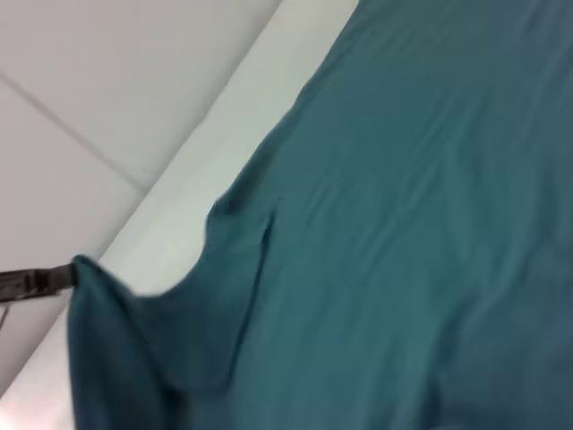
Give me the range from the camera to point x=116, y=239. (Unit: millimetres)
895
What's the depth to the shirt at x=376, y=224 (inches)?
16.3
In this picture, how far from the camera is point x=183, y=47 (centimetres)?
95.3
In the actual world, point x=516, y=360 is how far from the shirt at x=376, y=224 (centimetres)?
16.1
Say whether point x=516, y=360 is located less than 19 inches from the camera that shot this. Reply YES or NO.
YES.
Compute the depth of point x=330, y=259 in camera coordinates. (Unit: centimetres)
42.6
